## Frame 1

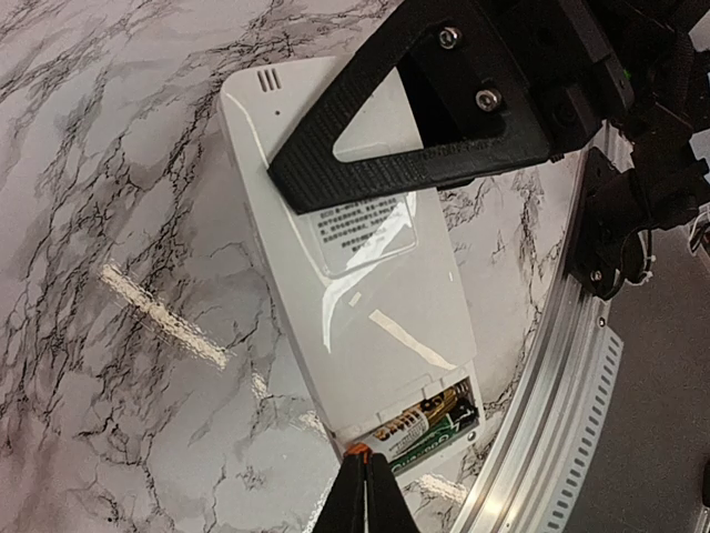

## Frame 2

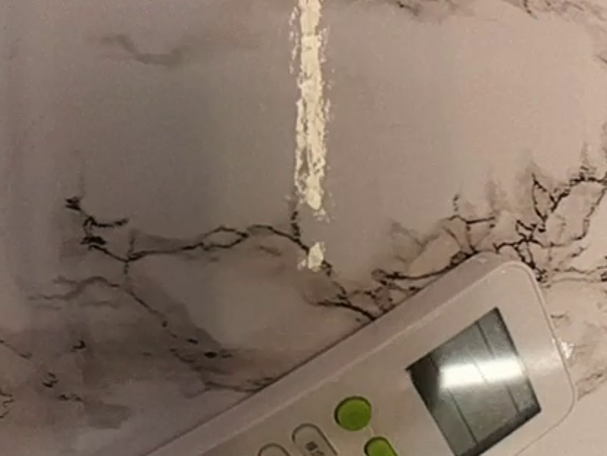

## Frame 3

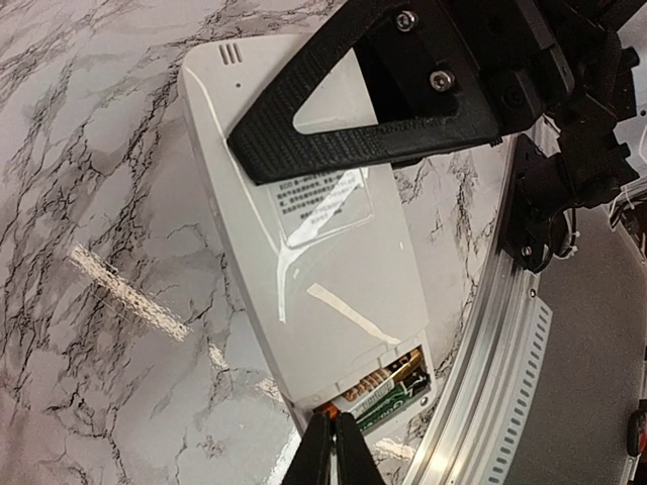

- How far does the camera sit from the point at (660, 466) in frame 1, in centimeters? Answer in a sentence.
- I'd estimate 31.4 centimeters.
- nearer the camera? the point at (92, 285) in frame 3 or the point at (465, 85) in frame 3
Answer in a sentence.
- The point at (465, 85) in frame 3 is in front.
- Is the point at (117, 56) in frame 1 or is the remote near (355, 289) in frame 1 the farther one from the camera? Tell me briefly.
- the point at (117, 56) in frame 1
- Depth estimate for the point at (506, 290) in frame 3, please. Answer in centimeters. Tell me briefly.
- 31.7 centimeters or so.
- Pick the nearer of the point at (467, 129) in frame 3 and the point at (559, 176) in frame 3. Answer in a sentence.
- The nearer one is the point at (467, 129) in frame 3.
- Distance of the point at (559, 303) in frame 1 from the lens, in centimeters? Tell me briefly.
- 31.2 centimeters from the camera.
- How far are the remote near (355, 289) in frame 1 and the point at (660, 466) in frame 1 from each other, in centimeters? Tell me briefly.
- Around 48.3 centimeters, point to point.
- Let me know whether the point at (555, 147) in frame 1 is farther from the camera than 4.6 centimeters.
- yep
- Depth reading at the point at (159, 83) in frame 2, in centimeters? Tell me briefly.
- Around 10.8 centimeters.
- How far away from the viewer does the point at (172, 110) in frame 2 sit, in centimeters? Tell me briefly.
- Maybe 11.0 centimeters.
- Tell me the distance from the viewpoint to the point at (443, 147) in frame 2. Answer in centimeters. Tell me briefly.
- Around 12.0 centimeters.
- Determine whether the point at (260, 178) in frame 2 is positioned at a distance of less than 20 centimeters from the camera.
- yep
